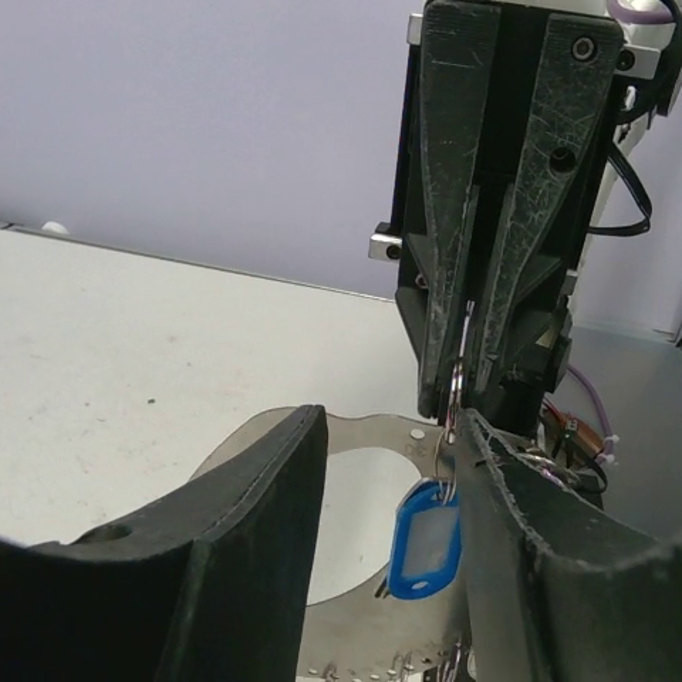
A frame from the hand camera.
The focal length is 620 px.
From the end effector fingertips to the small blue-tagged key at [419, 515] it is 3.2 centimeters.
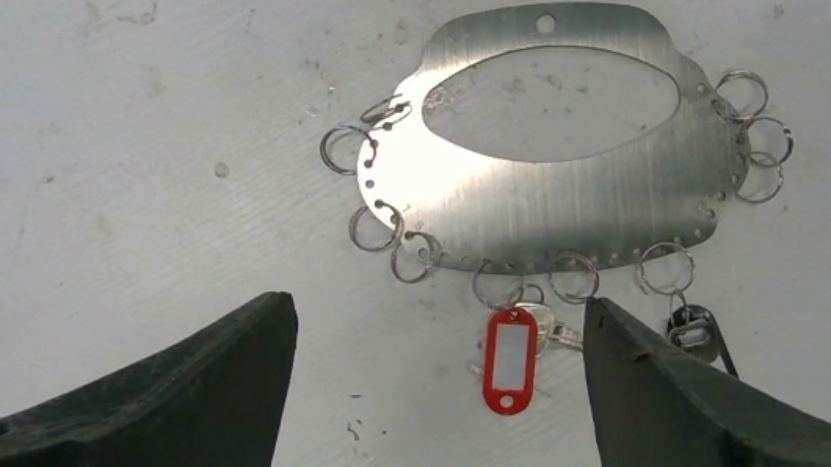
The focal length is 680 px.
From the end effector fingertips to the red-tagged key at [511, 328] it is 15.7 centimeters.
